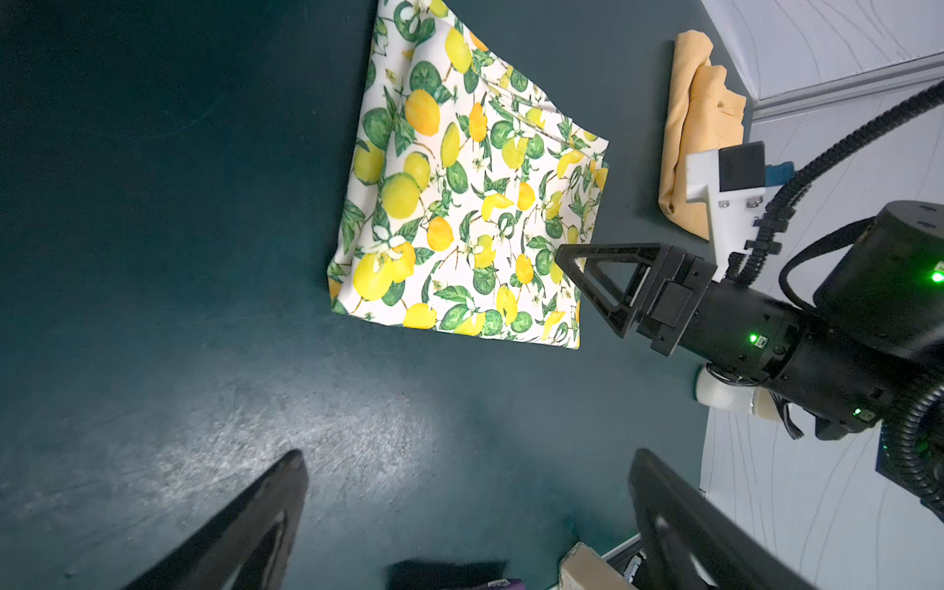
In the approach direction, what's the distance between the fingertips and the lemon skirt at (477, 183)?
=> 17.3 cm
